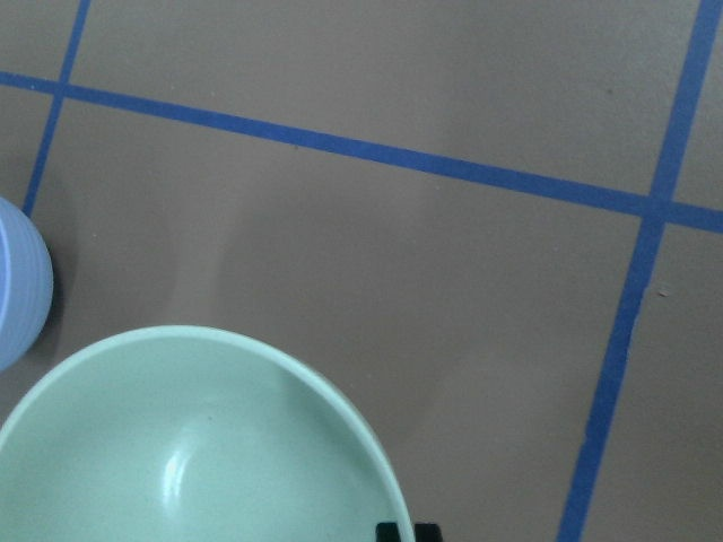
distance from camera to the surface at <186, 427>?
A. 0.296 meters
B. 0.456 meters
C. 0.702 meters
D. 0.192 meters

D

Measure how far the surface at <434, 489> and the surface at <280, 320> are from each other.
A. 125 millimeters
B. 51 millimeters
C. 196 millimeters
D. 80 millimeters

A

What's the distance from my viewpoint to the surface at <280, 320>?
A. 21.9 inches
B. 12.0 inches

B

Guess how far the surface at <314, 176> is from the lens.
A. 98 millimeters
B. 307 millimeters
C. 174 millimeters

B

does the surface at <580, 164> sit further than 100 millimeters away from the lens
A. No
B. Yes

B

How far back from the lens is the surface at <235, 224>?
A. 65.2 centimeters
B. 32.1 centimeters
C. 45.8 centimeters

B

